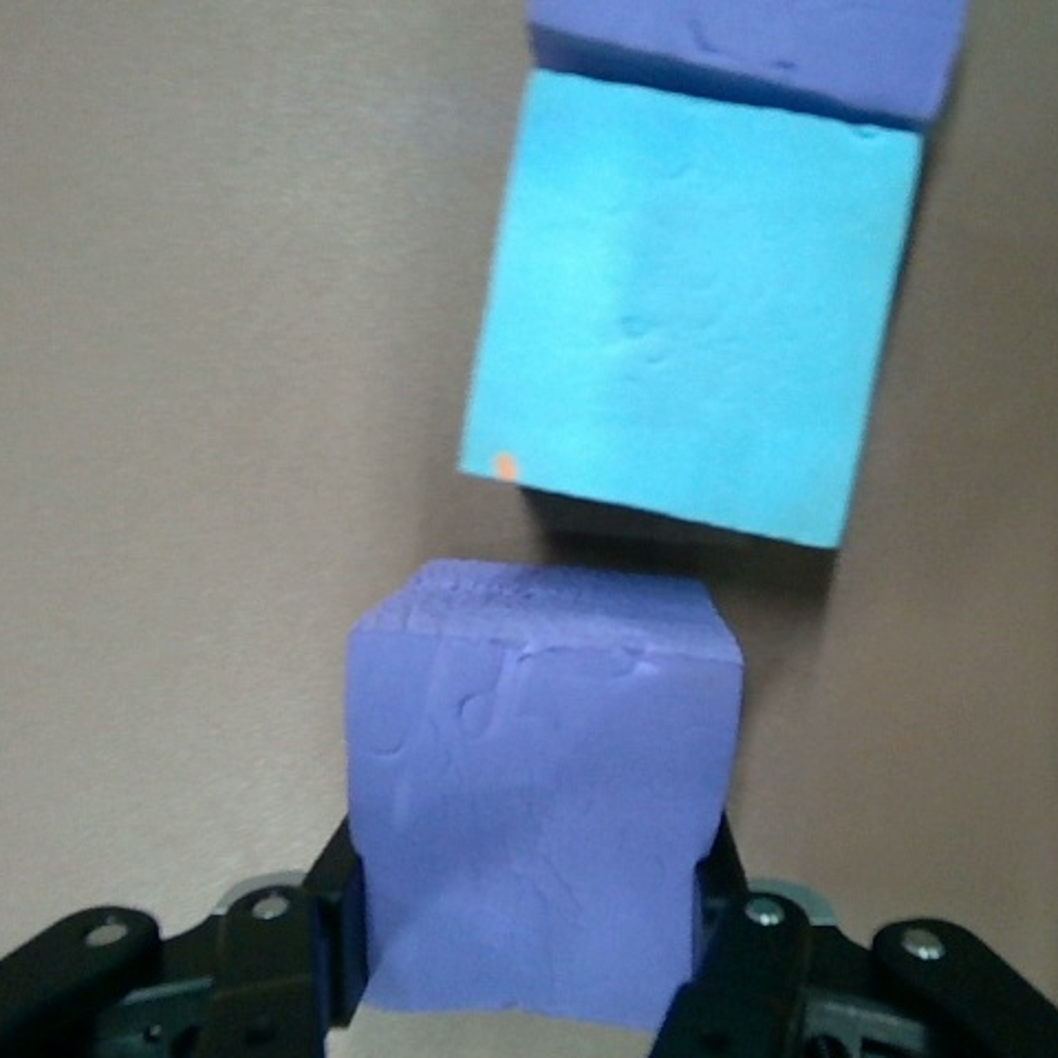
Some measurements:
Give me the width of the cyan block at (697, 270), please. Report lengths in centimeters. No need to be exact. Reply in plain English.
Looks like 6 centimeters.
